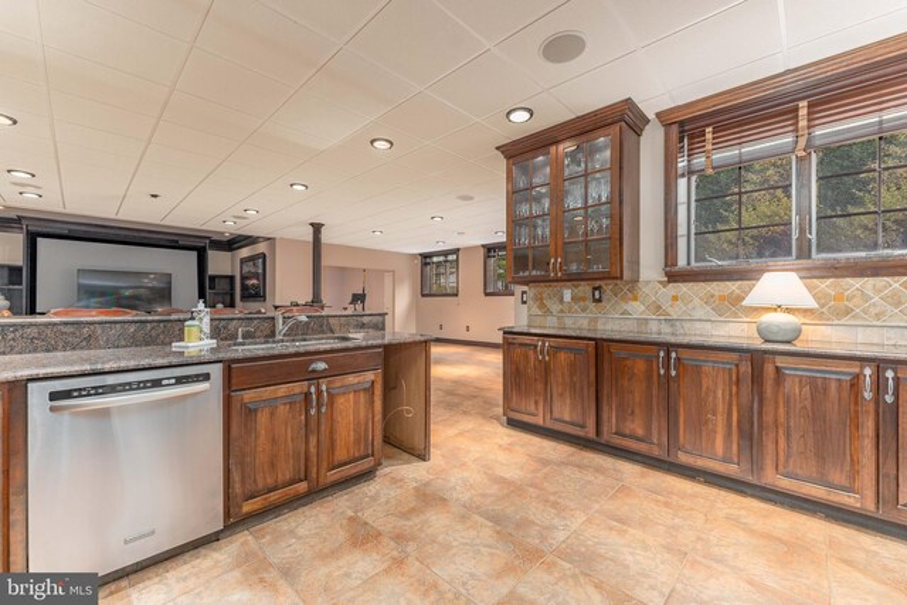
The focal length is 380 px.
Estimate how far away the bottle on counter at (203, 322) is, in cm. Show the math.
Opposite edges: (202, 298), (201, 339)
Physical size ≈ 23.8 cm
Size in pixels = √((202 - 201)² + (339 - 298)²) = 41 px
Depth = focal length · physical size / size in pixels = 380 · 23.8 / 41 = 220.6 cm
